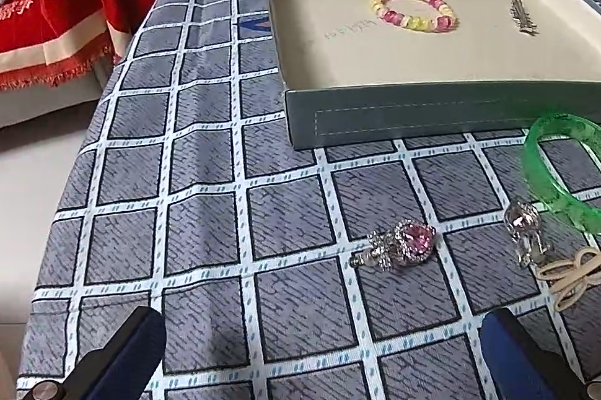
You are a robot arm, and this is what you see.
To stack the pink gem brooch on top of the silver clip, which way across the picture must the pink gem brooch be moved, right or left?
Answer: right
To swap the pink gem brooch and the silver clip, which way should someone at the camera slide the pink gem brooch, left or right?
Answer: right
On a centred gripper, which side is a bumper pad against the tray at x=474, y=111 least needed, left or right?
Answer: left
Hooking the tray at x=474, y=111 and towing it rightward across the picture would take it which way, toward the centre or away from the centre?
Answer: away from the centre
Suppose the silver clip and the pink gem brooch were shifted, keeping their distances from the camera, so it looked straight through both. Which would be at the back, the silver clip or the pink gem brooch?
Answer: the silver clip
